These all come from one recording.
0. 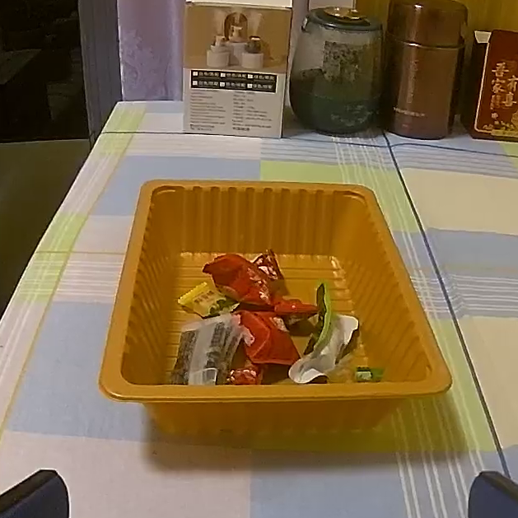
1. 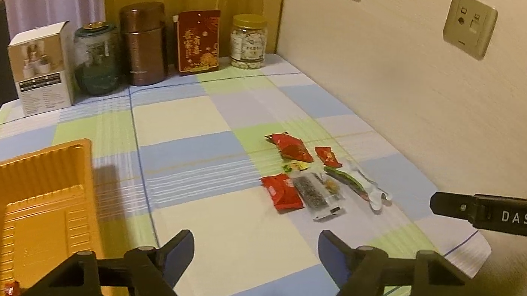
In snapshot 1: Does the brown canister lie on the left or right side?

Left

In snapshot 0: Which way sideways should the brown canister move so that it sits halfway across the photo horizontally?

Left

